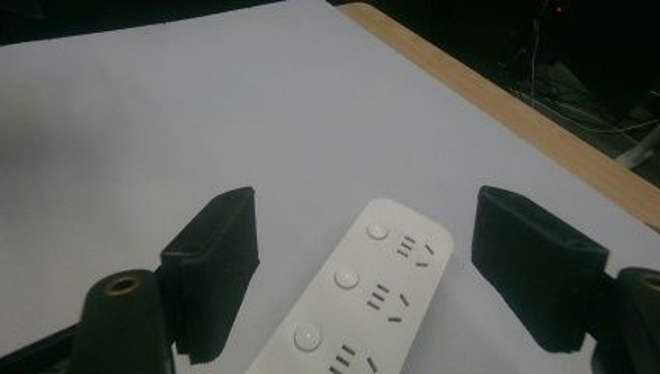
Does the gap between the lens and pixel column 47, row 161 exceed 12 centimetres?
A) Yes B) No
A)
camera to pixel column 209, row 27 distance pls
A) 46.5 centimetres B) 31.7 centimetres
A)
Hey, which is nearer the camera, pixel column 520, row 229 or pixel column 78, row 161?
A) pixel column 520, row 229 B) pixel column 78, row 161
A)
